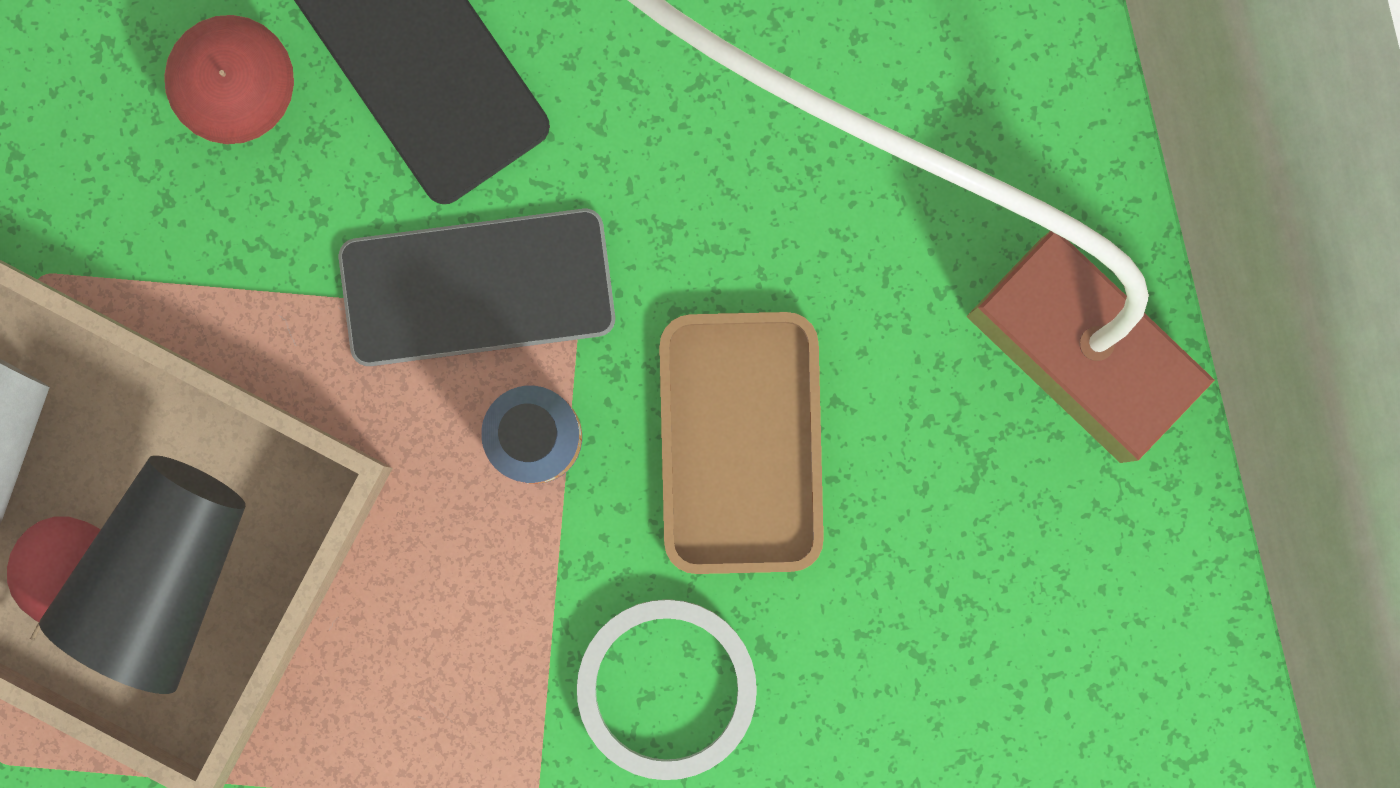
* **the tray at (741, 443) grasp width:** 8 cm
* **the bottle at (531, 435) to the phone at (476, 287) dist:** 15 cm
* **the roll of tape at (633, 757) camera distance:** 258 cm
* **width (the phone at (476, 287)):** 7 cm
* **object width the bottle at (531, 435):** 5 cm
